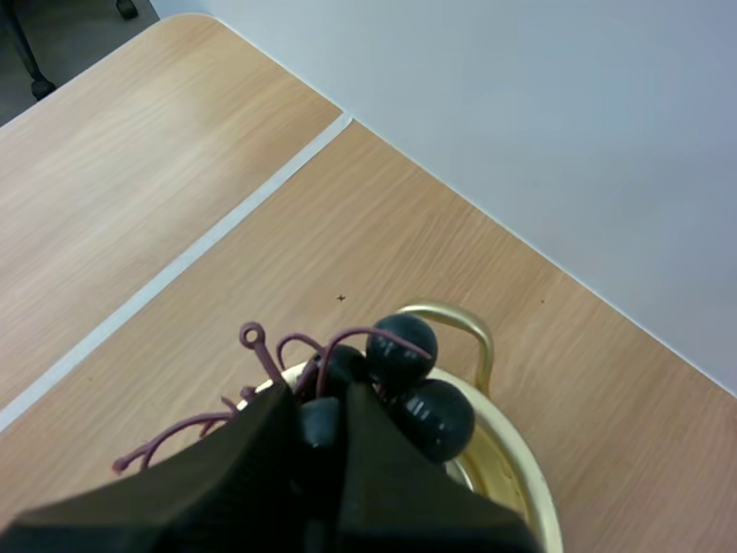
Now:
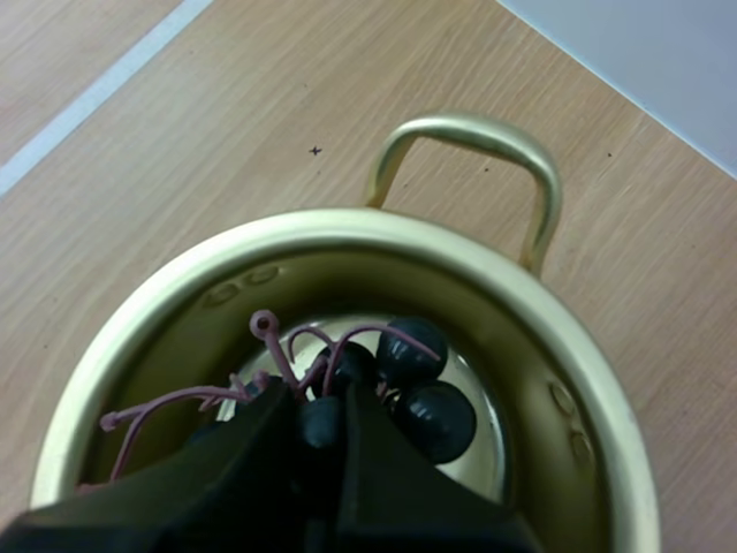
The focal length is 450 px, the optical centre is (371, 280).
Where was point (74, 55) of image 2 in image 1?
[173, 230]
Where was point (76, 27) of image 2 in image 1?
[176, 210]
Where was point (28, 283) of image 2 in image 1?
[132, 393]
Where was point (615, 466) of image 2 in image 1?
[534, 510]
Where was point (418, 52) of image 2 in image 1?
[411, 230]
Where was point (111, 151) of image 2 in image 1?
[197, 296]
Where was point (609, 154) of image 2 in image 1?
[542, 301]
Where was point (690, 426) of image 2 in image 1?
[610, 496]
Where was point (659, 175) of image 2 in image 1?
[577, 315]
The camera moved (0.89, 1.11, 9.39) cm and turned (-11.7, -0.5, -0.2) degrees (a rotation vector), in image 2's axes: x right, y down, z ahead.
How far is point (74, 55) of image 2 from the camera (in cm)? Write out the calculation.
In image 1: (173, 230)
Lens distortion: small
Without the rotation = (173, 230) rotated by (11.7, 0.5, 0.2) degrees = (169, 133)
Disparity in x = 169 - 74 = 95 px
Pixels from centre = 169 - 371 = -202 px
Depth = (focal length * move right - pixels from centre * move ahead) / disparity = (450 * 0.89 - (-202) * 9.39) / 95 = (400.5 - (-1896.78)) / 95 = 2297.28 / 95 = 24.2 cm
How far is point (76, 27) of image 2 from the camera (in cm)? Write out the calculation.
In image 1: (176, 210)
Lens distortion: small
Without the rotation = (176, 210) rotated by (11.7, 0.5, 0.2) degrees = (170, 111)
Disparity in x = 170 - 76 = 94 px
Pixels from centre = 170 - 371 = -201 px
Depth = (focal length * move right - pixels from centre * move ahead) / disparity = (450 * 0.89 - (-201) * 9.39) / 94 = (400.5 - (-1887.39)) / 94 = 2287.89 / 94 = 24.3 cm
